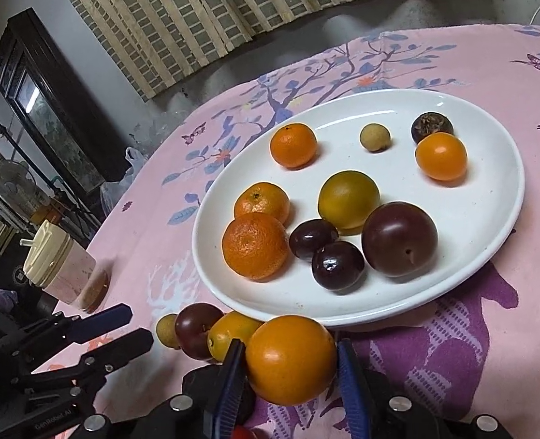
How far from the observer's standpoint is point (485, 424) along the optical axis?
49 mm

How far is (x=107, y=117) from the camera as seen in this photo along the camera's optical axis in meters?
1.458

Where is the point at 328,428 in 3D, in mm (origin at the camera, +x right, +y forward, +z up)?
(29, 120, -103)

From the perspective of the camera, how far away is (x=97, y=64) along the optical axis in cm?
120.7

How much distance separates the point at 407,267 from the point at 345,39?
1.020m

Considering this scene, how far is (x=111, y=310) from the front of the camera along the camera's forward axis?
0.682 ft

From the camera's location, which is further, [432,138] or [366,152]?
[366,152]

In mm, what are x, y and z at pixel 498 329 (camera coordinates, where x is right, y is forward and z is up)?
(112, 107, -49)

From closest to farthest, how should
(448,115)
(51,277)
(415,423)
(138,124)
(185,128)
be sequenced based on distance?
(415,423) → (448,115) → (51,277) → (185,128) → (138,124)

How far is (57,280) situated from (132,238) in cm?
13.0

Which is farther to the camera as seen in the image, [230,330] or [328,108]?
[328,108]

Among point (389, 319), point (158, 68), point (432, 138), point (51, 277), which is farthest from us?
point (158, 68)

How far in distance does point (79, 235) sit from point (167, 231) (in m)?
2.369

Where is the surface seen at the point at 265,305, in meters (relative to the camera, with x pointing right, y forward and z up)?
(-0.003, 0.168, -0.050)

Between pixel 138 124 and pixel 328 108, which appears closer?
pixel 328 108

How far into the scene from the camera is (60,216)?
82.55 inches

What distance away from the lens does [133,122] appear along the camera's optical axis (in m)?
1.465

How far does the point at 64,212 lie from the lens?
2021 mm

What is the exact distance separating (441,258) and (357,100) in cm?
20.3

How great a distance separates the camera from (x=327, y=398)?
0.133 m

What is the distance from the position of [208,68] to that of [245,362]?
1.261m

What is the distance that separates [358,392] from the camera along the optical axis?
0.239 ft

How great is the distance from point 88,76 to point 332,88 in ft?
4.967
